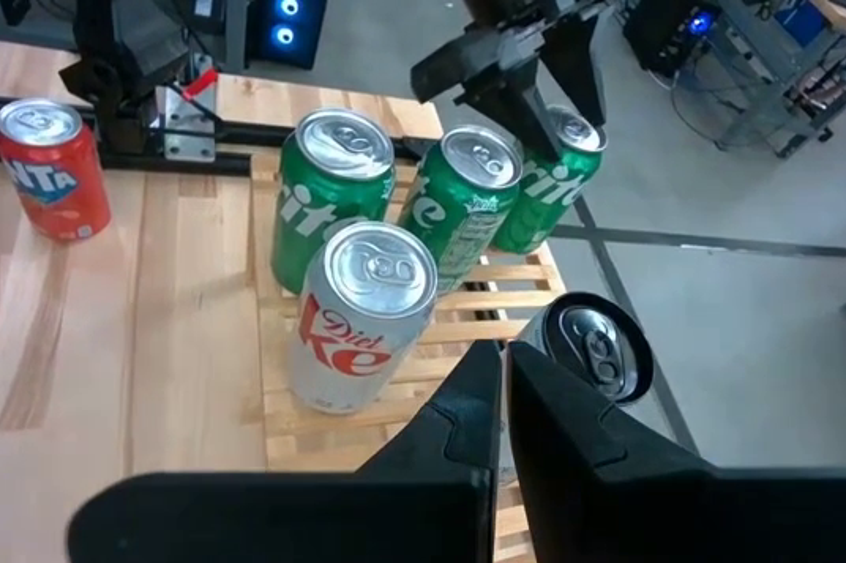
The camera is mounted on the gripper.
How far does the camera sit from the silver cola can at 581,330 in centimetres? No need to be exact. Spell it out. twenty-two centimetres
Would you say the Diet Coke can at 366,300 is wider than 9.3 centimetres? no
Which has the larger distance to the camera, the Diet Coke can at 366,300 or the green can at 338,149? the green can
